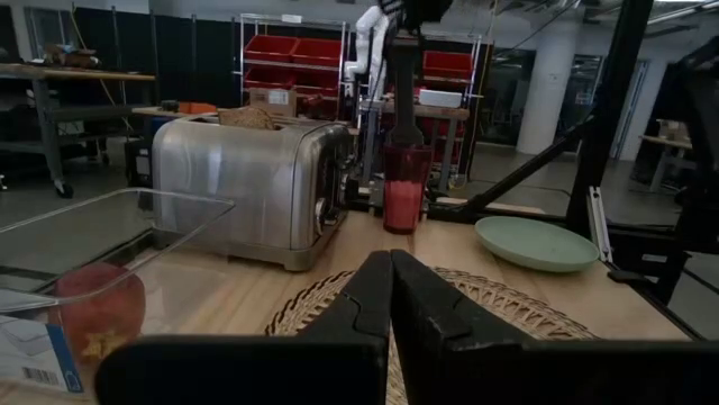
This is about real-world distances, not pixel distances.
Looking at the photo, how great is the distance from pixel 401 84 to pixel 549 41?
18.784 ft

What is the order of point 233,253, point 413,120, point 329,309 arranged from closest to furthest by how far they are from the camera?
point 329,309 → point 233,253 → point 413,120

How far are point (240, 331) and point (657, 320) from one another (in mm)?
516

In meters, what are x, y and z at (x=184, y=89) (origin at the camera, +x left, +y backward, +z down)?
(2.278, -4.650, -1.496)

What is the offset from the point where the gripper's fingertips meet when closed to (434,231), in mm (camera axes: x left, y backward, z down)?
(-129, -590, 30)

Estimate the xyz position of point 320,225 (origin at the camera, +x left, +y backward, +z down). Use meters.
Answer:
(0.059, -0.524, 0.028)

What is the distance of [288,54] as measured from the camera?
4621mm

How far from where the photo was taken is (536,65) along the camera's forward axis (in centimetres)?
541.0

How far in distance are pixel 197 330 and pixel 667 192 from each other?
6.027m

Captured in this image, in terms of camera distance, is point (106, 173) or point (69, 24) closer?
point (106, 173)

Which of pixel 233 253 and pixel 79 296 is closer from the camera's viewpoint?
pixel 79 296

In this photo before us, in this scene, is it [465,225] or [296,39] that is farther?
[296,39]

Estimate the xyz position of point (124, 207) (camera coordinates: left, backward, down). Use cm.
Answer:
(32.5, -49.3, 0.2)

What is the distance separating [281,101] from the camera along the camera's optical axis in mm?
2887

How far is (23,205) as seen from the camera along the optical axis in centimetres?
272.3

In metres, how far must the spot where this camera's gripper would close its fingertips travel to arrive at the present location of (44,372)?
0.314

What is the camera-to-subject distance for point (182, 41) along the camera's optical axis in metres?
4.579

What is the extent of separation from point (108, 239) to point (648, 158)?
6376mm

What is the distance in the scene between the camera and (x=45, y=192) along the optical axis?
298.1cm

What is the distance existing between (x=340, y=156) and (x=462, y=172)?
4.612m

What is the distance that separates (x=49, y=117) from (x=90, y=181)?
2.214ft

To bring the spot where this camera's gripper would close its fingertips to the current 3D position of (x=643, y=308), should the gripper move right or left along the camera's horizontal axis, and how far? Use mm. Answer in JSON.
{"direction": "right", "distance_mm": 373}

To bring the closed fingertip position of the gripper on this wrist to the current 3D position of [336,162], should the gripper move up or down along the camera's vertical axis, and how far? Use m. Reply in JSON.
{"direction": "up", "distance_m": 0.088}

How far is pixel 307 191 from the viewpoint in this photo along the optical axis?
1.571ft

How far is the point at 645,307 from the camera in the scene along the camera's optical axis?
0.493 m

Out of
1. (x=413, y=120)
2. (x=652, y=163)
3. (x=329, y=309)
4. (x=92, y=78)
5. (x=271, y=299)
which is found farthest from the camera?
(x=652, y=163)

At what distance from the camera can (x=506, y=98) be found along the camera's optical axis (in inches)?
217.26
